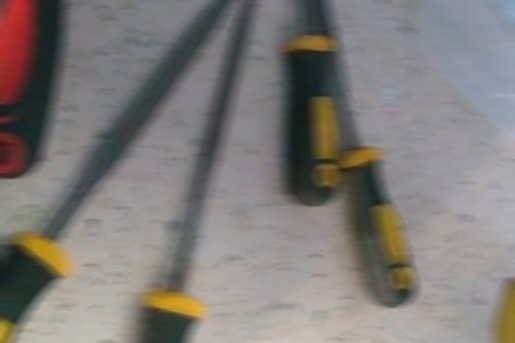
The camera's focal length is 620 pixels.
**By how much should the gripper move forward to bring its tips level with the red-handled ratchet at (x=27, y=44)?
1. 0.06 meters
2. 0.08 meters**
2

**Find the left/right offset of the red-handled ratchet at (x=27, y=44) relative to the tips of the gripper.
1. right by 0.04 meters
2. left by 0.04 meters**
2

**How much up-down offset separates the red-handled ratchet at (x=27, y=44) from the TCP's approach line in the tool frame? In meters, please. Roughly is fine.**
up by 0.01 meters

